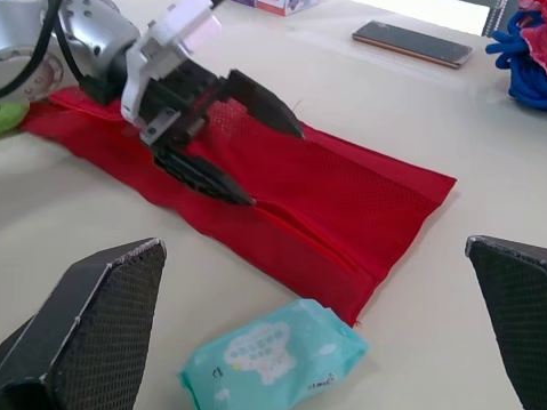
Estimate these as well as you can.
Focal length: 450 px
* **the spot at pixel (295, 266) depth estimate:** 31 cm.
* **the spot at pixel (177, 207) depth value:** 35 cm.
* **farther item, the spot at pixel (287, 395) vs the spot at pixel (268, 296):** The spot at pixel (268, 296).
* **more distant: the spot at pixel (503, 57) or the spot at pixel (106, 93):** The spot at pixel (503, 57).
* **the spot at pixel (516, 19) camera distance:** 48 cm.
